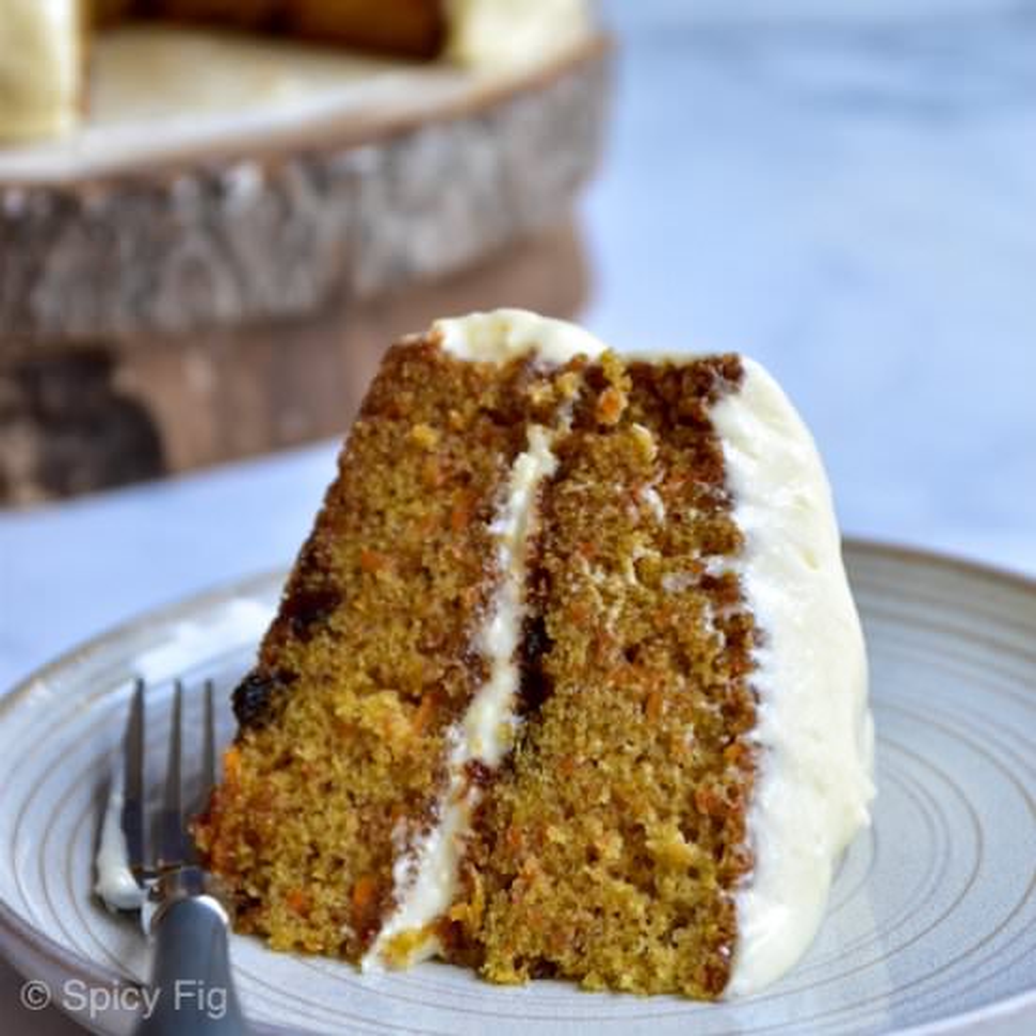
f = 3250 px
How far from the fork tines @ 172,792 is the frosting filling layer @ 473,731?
Approximately 5.3 cm.
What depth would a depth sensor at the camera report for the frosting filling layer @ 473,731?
Somewhere near 50.1 cm.
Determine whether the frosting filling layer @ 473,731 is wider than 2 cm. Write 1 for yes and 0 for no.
0
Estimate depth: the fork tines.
Estimated at 52.0 cm.
